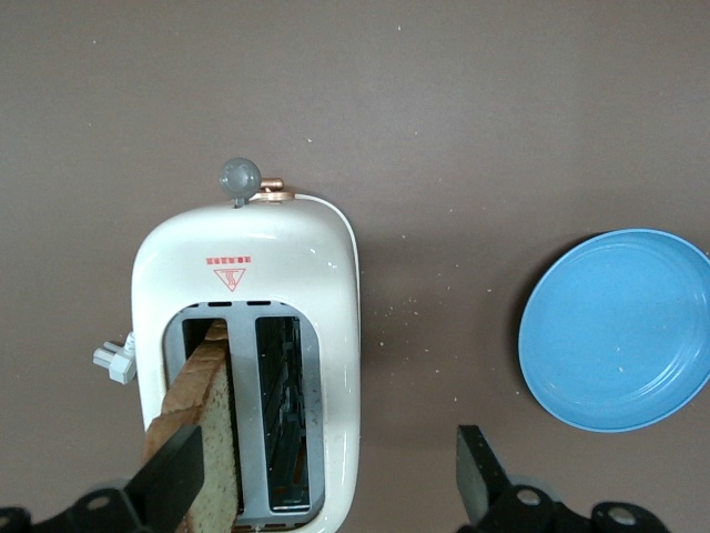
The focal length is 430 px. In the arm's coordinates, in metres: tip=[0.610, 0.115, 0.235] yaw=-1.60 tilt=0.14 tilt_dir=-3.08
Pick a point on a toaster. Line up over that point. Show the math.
Toaster: at (262, 261)
Where the gripper would land: (338, 347)
Error right in the image ≈ -0.041 m
Error up in the image ≈ 0.051 m
Image right, in the arm's axes = (cos(yaw), sin(yaw)) = (cos(-1.60), sin(-1.60)) = (-0.029, -1.000)
Image up, in the arm's axes = (-sin(yaw), cos(yaw)) = (1.000, -0.029)
Move = error right × image right + error up × image up = -0.041 × (-0.029, -1.000) + 0.051 × (1.000, -0.029) = (0.052, 0.040) m
Goal = tip + move = (0.610, 0.115) + (0.052, 0.040) = (0.662, 0.155) m
Length of the move = √(0.052² + 0.040²) = 0.066 m
Already lined up (within 0.02 m)? 0.066 ≥ 0.02, so no
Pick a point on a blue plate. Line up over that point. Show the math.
Blue plate: at (615, 341)
Where the gripper would land: (338, 347)
Error right in the image ≈ 0.263 m
Error up in the image ≈ -0.066 m
Image right, in the arm's axes = (cos(yaw), sin(yaw)) = (cos(-1.60), sin(-1.60)) = (-0.029, -1.000)
Image up, in the arm's axes = (-sin(yaw), cos(yaw)) = (1.000, -0.029)
Move = error right × image right + error up × image up = 0.263 × (-0.029, -1.000) + (-0.066) × (1.000, -0.029) = (-0.074, -0.261) m
Goal = tip + move = (0.610, 0.115) + (-0.074, -0.261) = (0.536, -0.146) m
Length of the move = √((-0.074)² + (-0.261)²) = 0.271 m
Already lined up (within 0.02 m)? 0.271 ≥ 0.02, so no
